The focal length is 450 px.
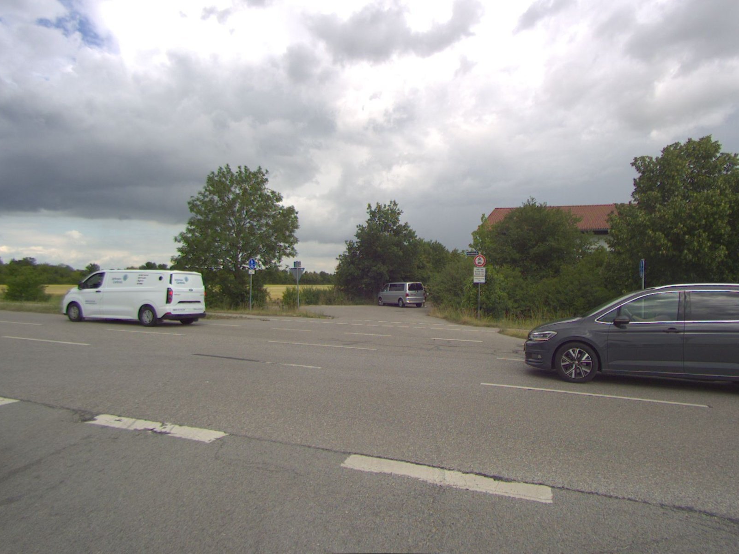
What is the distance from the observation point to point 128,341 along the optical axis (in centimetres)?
1091

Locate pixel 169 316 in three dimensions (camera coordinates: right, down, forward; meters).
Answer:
(-6.61, 1.27, 15.27)

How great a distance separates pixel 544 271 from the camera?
27402 mm

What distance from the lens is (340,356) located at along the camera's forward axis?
9.59 m

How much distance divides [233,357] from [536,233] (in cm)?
2431

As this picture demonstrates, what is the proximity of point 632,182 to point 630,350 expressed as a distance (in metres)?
18.4

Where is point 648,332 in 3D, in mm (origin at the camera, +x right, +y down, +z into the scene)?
(4388, 830, 7002)

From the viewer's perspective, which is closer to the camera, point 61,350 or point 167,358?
point 167,358

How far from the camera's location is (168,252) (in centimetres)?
2638

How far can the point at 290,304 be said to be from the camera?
26160 millimetres

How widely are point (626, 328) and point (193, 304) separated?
505 inches

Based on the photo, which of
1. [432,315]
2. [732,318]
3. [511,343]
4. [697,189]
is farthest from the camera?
[432,315]

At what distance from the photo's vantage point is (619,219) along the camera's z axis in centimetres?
2289

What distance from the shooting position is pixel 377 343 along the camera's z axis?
11.8m

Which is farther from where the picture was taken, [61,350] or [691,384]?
[61,350]

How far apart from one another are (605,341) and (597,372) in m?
0.50

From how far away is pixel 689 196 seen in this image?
18173 mm

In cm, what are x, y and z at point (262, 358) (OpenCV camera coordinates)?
(-209, 152, 890)

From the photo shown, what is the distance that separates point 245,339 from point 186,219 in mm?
18691

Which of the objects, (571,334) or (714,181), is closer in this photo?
(571,334)

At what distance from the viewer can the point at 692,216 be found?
17.9 m

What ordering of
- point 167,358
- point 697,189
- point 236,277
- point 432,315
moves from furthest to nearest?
point 236,277 → point 432,315 → point 697,189 → point 167,358

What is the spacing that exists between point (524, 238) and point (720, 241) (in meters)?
11.1
